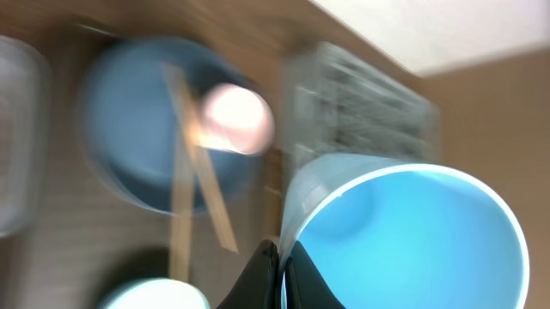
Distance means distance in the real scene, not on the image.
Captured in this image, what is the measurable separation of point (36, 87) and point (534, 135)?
1006 millimetres

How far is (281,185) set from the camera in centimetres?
48.8

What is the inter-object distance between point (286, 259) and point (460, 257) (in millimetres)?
69

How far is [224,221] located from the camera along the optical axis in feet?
1.344

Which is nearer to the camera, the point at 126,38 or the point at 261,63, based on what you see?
the point at 126,38

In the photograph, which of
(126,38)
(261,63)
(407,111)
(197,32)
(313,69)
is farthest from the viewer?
(407,111)

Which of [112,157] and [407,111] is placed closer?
[112,157]

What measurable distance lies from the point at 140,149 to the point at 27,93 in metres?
0.113

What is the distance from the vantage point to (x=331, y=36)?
0.630 metres

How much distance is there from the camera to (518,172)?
73.3 cm

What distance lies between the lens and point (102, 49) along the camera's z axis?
30.7 centimetres

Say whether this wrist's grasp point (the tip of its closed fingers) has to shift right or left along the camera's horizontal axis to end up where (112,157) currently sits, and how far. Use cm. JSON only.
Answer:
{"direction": "left", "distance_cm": 17.9}

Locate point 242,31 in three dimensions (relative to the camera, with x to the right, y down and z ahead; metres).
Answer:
(-0.056, -0.201, 0.451)

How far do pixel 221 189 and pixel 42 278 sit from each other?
8.25 inches

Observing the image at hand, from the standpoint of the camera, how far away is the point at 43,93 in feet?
0.880

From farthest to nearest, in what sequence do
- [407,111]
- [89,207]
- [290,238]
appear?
[407,111] → [89,207] → [290,238]

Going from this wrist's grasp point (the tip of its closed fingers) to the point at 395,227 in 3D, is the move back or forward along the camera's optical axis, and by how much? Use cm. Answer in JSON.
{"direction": "forward", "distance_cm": 3.8}

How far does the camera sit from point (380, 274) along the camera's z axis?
0.127 m

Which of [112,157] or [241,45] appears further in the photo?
[241,45]

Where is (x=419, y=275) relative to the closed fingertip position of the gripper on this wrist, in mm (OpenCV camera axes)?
(60, 16, 19)

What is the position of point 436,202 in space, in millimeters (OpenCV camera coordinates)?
(63, 19, 110)

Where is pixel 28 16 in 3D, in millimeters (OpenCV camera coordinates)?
(-237, -132, 264)

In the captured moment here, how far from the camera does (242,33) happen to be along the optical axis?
451 millimetres

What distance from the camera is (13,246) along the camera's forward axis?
0.816ft

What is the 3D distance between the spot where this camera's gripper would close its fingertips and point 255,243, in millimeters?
371

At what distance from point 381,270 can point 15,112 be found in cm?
32.6

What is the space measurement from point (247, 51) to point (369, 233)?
0.388 m
